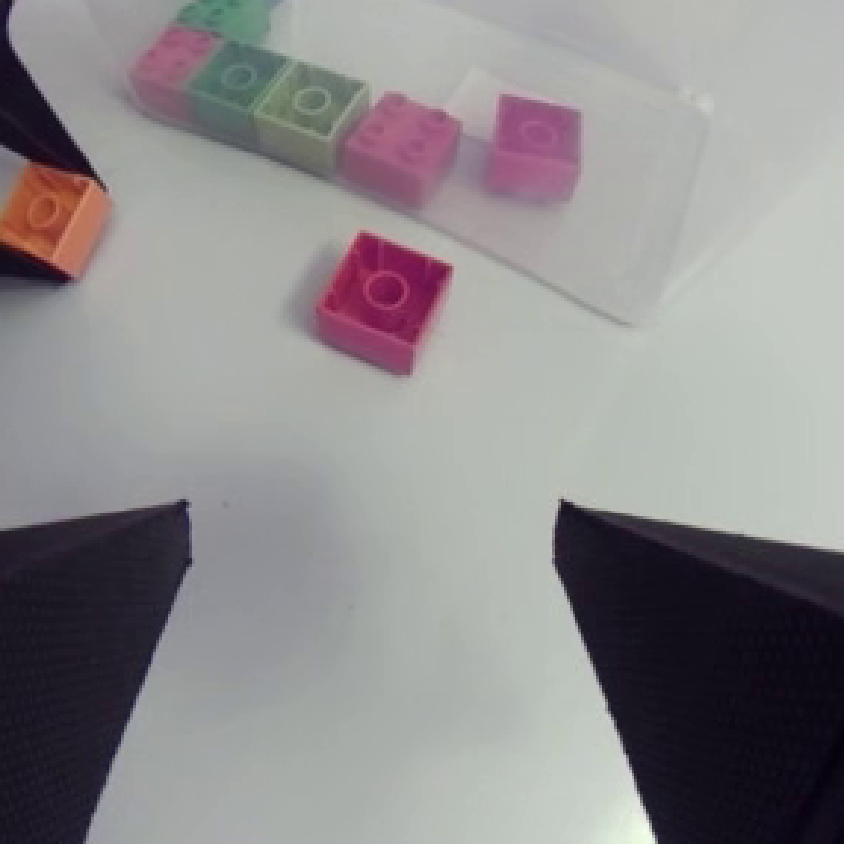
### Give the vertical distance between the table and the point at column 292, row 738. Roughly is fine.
It's 0 mm up.

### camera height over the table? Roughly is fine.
The camera is at 192 mm.

